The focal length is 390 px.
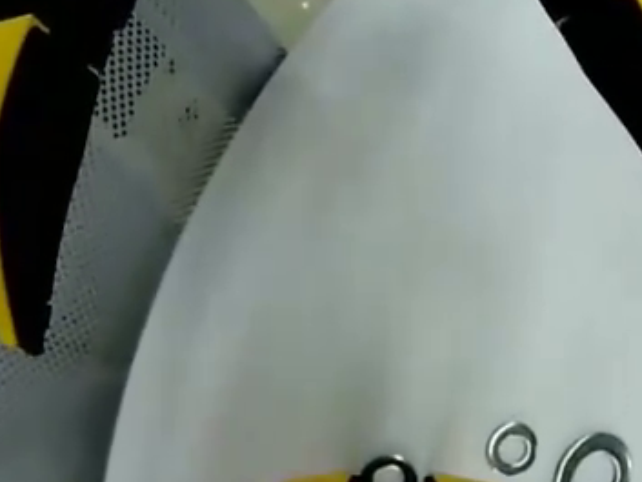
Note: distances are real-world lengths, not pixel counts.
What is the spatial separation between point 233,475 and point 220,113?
0.512 ft

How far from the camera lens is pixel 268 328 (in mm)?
137

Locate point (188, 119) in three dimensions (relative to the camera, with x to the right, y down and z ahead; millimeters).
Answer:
(-61, -57, 164)

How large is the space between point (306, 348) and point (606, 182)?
150 millimetres

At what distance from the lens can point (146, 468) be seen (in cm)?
12.3

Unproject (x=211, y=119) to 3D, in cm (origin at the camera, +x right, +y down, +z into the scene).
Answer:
(-5.2, -5.9, 17.2)

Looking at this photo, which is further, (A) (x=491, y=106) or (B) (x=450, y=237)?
(A) (x=491, y=106)

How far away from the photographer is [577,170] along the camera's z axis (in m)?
0.144

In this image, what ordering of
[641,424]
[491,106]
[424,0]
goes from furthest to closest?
1. [424,0]
2. [491,106]
3. [641,424]

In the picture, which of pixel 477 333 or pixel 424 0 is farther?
pixel 424 0

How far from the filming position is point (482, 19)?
0.190 meters

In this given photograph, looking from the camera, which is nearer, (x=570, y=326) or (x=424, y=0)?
(x=570, y=326)

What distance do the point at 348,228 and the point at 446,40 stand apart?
0.125 metres

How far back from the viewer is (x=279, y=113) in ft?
0.574

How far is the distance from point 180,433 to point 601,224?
19.2cm

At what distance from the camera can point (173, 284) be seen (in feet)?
0.493

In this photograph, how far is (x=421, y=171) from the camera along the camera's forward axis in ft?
0.501

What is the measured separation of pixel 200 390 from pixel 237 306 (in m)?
0.035

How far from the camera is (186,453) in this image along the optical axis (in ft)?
0.406

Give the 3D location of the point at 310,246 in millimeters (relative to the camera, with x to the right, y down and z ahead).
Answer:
(-4, 2, 147)

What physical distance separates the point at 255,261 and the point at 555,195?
126mm

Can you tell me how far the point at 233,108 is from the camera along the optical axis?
0.180 meters

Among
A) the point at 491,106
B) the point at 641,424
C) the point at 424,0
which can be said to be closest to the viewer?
the point at 641,424
